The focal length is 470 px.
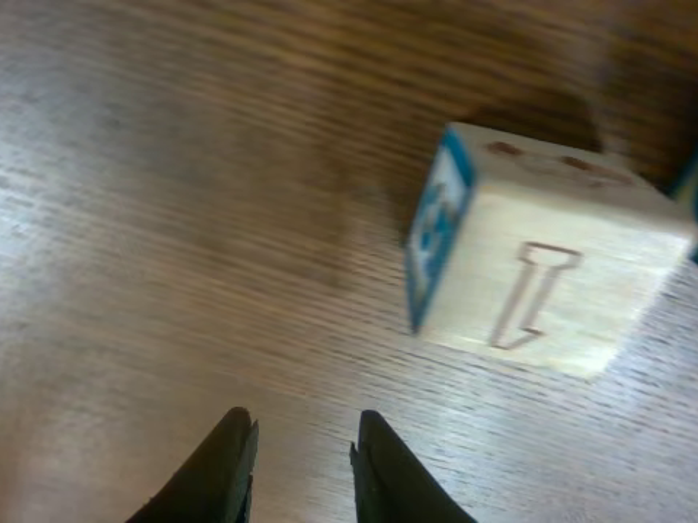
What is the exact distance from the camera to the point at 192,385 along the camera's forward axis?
12.7 cm

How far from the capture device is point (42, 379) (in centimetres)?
12.9

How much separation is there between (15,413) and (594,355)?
0.158m

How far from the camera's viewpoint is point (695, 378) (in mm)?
117

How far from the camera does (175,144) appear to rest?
3.67 inches

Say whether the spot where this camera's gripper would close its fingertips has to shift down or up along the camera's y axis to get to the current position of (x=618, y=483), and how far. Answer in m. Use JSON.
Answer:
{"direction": "down", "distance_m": 0.026}

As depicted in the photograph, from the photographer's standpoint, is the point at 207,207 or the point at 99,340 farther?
the point at 99,340

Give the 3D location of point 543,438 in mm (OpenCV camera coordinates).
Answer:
(51, 47, 130)

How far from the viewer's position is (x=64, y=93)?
0.088 metres

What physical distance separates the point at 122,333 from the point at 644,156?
0.123 m

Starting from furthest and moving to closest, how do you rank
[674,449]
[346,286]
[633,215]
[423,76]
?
[674,449]
[346,286]
[423,76]
[633,215]

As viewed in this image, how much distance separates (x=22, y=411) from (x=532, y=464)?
0.499ft

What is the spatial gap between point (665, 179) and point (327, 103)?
65 mm

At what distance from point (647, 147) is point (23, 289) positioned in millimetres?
142

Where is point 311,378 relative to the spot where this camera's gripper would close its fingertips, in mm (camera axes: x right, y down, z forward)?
(0, -4, 29)

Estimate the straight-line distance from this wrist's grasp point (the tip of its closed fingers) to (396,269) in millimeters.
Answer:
40

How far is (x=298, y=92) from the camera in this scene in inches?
3.45

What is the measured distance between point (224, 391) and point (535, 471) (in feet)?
0.293

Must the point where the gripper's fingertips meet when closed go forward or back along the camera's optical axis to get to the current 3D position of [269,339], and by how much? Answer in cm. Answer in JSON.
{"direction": "forward", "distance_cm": 2.3}

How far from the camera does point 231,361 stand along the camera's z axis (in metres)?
0.122

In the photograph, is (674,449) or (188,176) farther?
(674,449)

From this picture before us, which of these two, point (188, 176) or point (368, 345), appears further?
point (368, 345)

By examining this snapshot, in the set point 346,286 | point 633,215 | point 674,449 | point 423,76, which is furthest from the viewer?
point 674,449

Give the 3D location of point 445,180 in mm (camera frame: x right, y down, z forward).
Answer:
(16, -13, 80)

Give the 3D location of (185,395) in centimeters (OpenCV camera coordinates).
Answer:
(-4.6, 3.8, 12.9)

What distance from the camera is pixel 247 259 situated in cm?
10.6

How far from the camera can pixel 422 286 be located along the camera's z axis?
0.079 m
